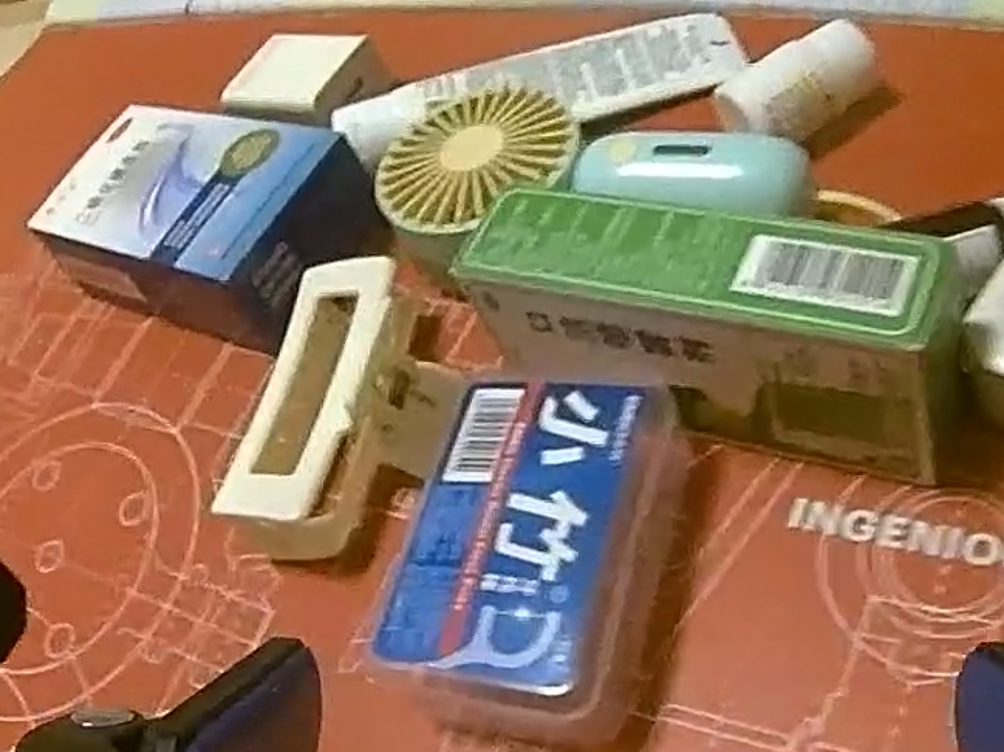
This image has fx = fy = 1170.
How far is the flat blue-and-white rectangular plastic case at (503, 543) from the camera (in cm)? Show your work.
Physical size ≈ 6.0 cm
Opposite edges: (411, 520), (666, 584)
Size in pixels = √((666 − 411)² + (584 − 520)²) = 263 px
Distance = focal length × physical size / size in pixels = 1170 × 6.0 / 263 = 26.7 cm
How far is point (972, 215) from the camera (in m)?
0.28
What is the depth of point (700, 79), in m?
0.37
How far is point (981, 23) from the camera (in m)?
0.36
